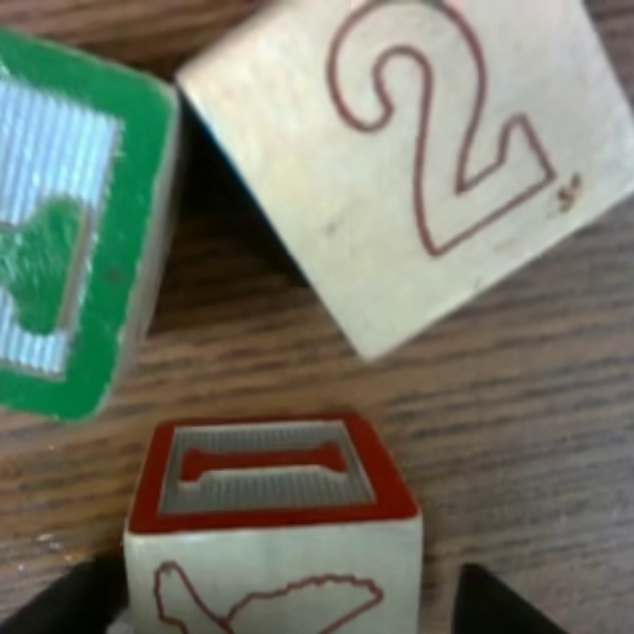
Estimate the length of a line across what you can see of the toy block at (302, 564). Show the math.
Physical size: about 3.2 cm
Edge pixels: (126, 564), (421, 564)
Size in the image = 421 - 126 = 295 px
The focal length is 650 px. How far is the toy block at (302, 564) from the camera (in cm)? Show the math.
Distance from the camera = focal length * physical size / size in the image = 650 * 3.2 / 295 = 7.1 cm
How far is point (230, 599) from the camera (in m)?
0.070
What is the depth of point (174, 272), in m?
0.084
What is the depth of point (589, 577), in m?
0.102
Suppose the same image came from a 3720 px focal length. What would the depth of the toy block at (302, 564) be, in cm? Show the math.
Distance from the camera = focal length * physical size / size in the image = 3720 * 3.2 / 295 = 40.4 cm
